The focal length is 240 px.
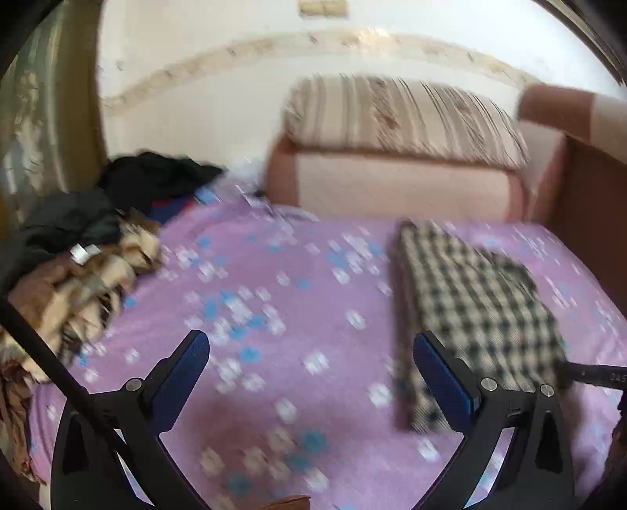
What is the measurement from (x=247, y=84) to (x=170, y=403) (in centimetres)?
92.8

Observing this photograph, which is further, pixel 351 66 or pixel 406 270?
pixel 351 66

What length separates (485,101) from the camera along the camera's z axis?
0.52 metres

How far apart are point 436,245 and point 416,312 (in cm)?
14.1

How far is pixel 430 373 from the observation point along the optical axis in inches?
3.26

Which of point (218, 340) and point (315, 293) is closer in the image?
point (218, 340)

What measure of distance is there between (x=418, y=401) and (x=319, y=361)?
4.82 inches

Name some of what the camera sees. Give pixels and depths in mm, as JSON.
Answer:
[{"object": "garment", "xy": [474, 298], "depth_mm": 238}, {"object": "bedspread", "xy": [298, 298], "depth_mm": 352}]

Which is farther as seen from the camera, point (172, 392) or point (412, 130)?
point (412, 130)

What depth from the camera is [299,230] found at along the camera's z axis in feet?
1.75

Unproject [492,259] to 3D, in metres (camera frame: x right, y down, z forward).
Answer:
(0.292, -0.003, 0.310)

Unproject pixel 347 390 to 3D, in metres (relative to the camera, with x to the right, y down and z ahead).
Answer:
(0.038, 0.137, 0.228)

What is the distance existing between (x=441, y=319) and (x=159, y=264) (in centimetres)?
49.0

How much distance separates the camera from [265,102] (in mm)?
704

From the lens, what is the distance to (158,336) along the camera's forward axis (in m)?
0.28

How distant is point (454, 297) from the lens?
24.7 cm

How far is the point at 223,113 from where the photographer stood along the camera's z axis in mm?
731

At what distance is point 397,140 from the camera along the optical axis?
19.77 inches
